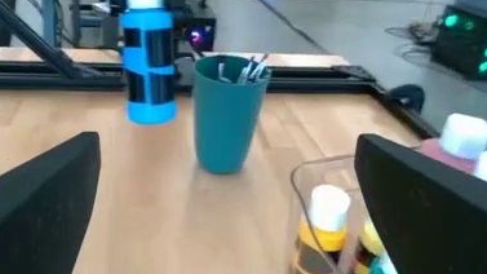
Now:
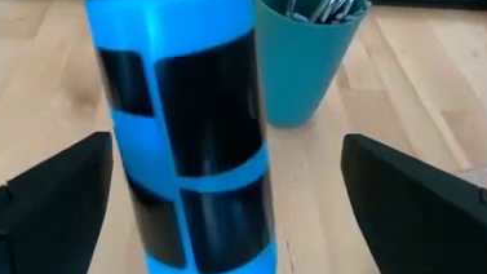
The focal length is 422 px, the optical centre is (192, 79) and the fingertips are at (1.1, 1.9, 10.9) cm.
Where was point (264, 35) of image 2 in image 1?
[200, 97]
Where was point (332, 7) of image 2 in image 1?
[247, 77]
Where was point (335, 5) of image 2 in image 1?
[249, 76]
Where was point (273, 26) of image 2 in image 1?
[206, 89]
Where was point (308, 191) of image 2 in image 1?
[244, 216]
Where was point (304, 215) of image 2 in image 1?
[243, 232]
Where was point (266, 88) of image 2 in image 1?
[205, 142]
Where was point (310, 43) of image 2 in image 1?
[233, 98]
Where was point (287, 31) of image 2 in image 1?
[216, 92]
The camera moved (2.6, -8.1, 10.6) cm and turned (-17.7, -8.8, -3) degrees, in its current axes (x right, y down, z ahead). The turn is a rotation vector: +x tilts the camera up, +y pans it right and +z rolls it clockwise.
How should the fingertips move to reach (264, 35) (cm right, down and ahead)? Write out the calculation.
In image 1: (200, 97)
Lens distortion: small
With the camera's turn undone = (200, 97) rotated by (17.7, 8.8, 3) degrees = (270, -35)
Parallax in y = -35 - 35 = -70 px
Pixels from centre = -35 - 79 = -114 px
Depth = (focal length * move down - pixels from centre * move ahead) / parallax = (422 * (-8.1) - (-114) * 10.6) / (-70) = (-3418.2 - (-1208.4)) / (-70) = -2209.8 / (-70) = 31.6 cm
Right of the camera = (x - centre x) * depth / focal length = (264 - 192) * 31.6 / 422 = 5.4 cm
Down from the camera = (y - centre y) * depth / focal length = (35 - 79) * 31.6 / 422 = -3.3 cm
Offset = (right, down, depth) - fingertips = (5.4, -3.3, 31.6) - (1.1, 1.9, 10.9) = (4.3, -5.2, 20.7) cm
Would closing now pinch that exact spot? no
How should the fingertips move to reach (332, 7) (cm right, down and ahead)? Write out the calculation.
In image 1: (247, 77)
Lens distortion: small
With the camera's turn undone = (247, 77) rotated by (17.7, 8.8, 3) degrees = (324, -55)
Parallax in y = -55 - 7 = -62 px
Pixels from centre = -55 - 79 = -134 px
Depth = (focal length * move down - pixels from centre * move ahead) / parallax = (422 * (-8.1) - (-134) * 10.6) / (-62) = (-3418.2 - (-1420.4)) / (-62) = -1997.8 / (-62) = 32.2 cm
Right of the camera = (x - centre x) * depth / focal length = (332 - 192) * 32.2 / 422 = 10.7 cm
Down from the camera = (y - centre y) * depth / focal length = (7 - 79) * 32.2 / 422 = -5.5 cm
Offset = (right, down, depth) - fingertips = (10.7, -5.5, 32.2) - (1.1, 1.9, 10.9) = (9.6, -7.4, 21.3) cm
Would closing now pinch that exact spot? no
